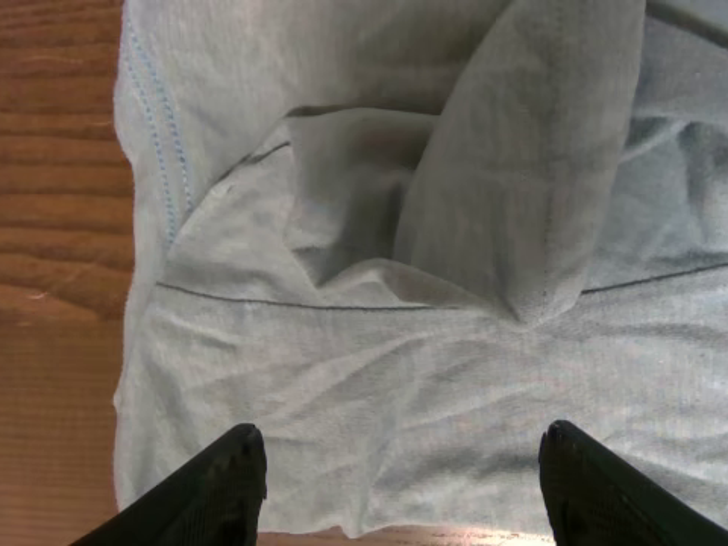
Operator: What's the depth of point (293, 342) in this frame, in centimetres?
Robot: The camera is 17.2cm from point (293, 342).
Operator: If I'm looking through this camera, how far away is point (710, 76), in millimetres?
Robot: I'd say 132mm.
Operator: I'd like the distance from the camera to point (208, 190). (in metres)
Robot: Roughly 0.170m.
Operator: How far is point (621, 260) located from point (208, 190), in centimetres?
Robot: About 13.6cm, straight-line.
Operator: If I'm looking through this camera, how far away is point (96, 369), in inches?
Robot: I'd estimate 7.5in.
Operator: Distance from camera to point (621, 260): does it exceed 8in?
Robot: No.
